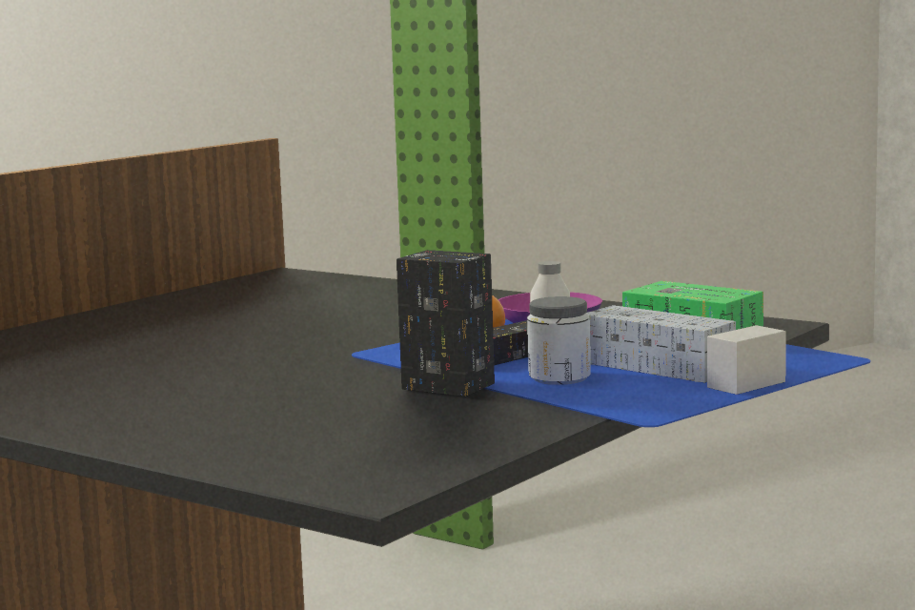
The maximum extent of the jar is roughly 0.11 m.
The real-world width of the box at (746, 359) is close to 0.10 m.
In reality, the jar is 0.08 m wide.
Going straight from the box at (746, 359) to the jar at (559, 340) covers 0.23 m.
